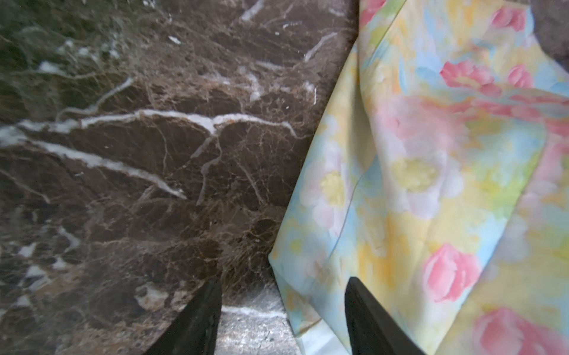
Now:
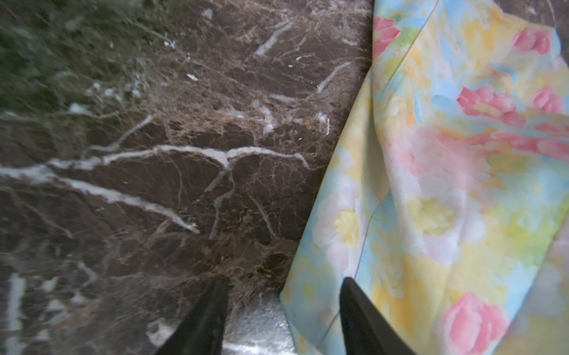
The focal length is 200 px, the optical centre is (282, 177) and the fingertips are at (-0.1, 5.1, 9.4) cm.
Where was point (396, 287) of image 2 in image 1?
[380, 247]
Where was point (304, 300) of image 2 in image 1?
[291, 256]
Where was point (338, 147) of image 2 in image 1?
[325, 115]
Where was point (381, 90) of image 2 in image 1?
[367, 58]
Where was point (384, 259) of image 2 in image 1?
[369, 222]
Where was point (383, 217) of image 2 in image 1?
[368, 183]
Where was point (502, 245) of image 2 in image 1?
[477, 199]
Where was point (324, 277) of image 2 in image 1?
[310, 234]
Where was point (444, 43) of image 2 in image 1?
[428, 17]
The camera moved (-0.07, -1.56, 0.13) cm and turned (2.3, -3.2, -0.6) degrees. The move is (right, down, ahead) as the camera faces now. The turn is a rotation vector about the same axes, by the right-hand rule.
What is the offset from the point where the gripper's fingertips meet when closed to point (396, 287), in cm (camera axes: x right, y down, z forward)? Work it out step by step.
In image 1: (380, 247)
Lens distortion: small
Corrected for the turn = (380, 247) rotated by (-2.3, 3.2, 0.6) degrees = (395, 260)
Disparity in y = 260 - 287 = -27 px
Pixels from centre = 260 - 177 = 83 px
Depth = (focal length × move down - pixels from centre × move ahead) / disparity = (200 × (-1.56) - 83 × 0.13) / (-27) = (-312 - 10.79) / (-27) = -322.79 / (-27) = 12.0 cm
Right of the camera ≈ 6.9 cm
Down from the camera ≈ 6.2 cm
Offset = (right, down, depth) - fingertips = (6.9, 6.2, 12.0) - (-0.1, 5.1, 9.4) = (7.0, 1.1, 2.6) cm
Between the fingers? no
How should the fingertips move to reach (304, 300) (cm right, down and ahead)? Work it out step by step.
In image 1: (291, 256)
Lens distortion: small
Corrected for the turn = (291, 256) rotated by (-2.3, 3.2, 0.6) degrees = (302, 266)
Disparity in y = 266 - 300 = -34 px
Pixels from centre = 266 - 177 = 89 px
Depth = (focal length × move down - pixels from centre × move ahead) / disparity = (200 × (-1.56) - 89 × 0.13) / (-34) = (-312 - 11.57) / (-34) = -323.57 / (-34) = 9.5 cm
Right of the camera ≈ 1.1 cm
Down from the camera ≈ 5.5 cm
Offset = (right, down, depth) - fingertips = (1.1, 5.5, 9.5) - (-0.1, 5.1, 9.4) = (1.2, 0.4, 0.1) cm
Between the fingers? yes
